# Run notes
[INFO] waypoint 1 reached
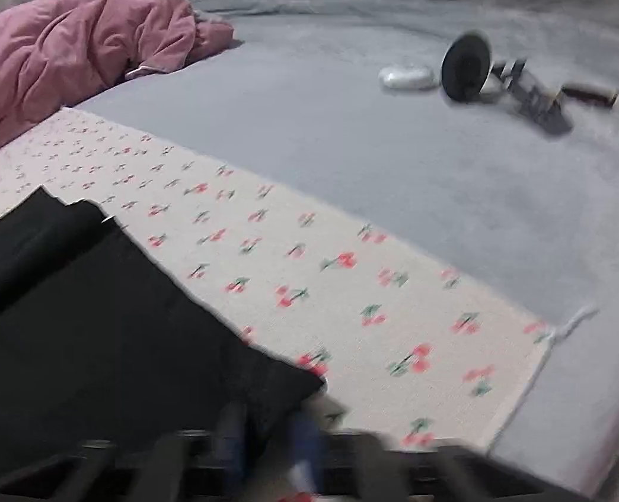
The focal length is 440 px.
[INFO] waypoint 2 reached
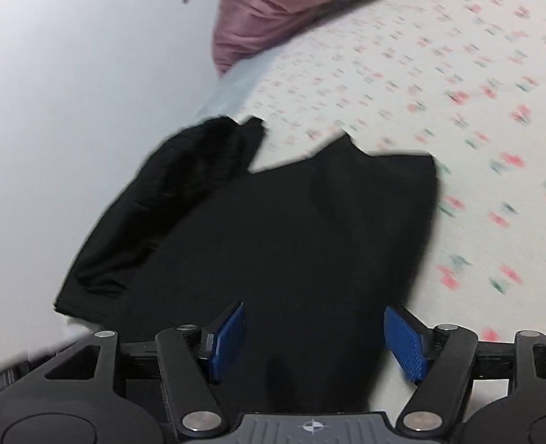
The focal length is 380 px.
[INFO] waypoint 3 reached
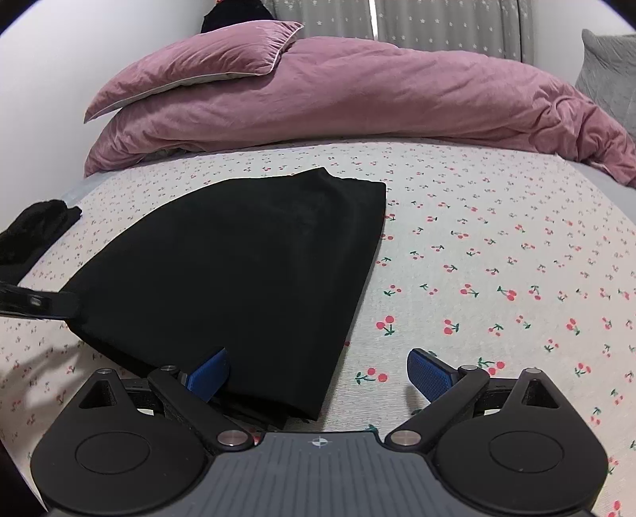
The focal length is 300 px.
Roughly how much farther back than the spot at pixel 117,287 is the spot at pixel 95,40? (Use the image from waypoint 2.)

74.3 centimeters

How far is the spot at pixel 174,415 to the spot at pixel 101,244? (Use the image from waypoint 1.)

16.1 centimeters

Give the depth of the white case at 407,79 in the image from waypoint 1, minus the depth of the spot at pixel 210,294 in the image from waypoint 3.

25.4 centimeters

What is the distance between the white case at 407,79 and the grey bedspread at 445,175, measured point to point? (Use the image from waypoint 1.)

19.7 centimeters

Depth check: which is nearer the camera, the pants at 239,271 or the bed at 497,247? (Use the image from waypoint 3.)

the pants

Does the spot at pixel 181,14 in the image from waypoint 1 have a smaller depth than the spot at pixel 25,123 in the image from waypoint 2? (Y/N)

Y

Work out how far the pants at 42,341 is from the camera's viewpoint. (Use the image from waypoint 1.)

19.0 centimeters

